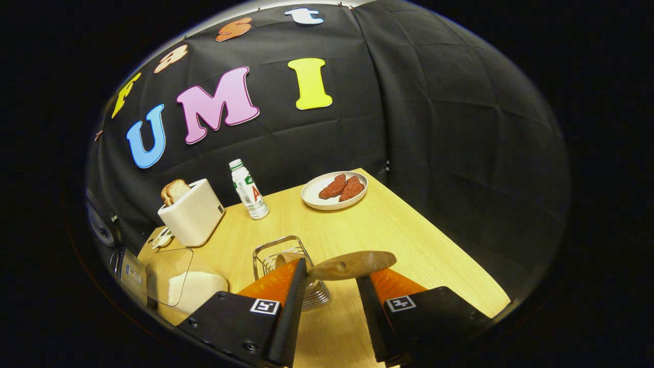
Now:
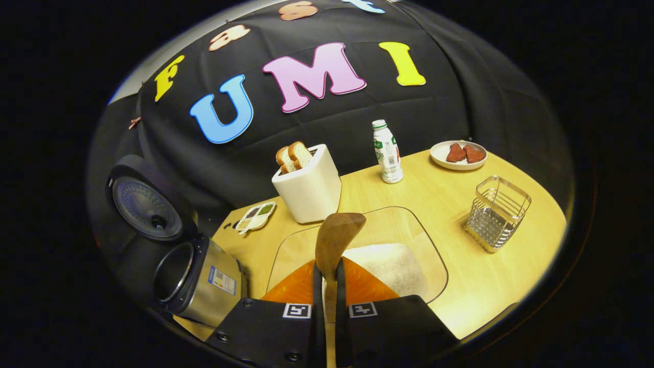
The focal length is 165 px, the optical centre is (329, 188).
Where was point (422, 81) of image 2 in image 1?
[327, 101]
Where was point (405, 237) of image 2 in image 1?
[236, 270]
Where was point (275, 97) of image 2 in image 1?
[182, 128]
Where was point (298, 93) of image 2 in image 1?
[199, 125]
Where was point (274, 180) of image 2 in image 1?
[158, 212]
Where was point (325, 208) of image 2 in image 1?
[193, 238]
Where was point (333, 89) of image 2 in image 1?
[227, 120]
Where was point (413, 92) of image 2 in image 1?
[314, 115]
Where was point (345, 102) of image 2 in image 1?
[238, 133]
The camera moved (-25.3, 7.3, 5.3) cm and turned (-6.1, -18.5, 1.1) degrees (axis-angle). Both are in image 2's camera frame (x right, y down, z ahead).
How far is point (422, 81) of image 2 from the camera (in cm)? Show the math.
Same point in image 1: (327, 101)
Lens distortion: too large to triangulate
Depth ~ 51.5 cm
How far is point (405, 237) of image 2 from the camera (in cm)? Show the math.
Same point in image 1: (236, 270)
Lens distortion: too large to triangulate
Depth ~ 28.6 cm
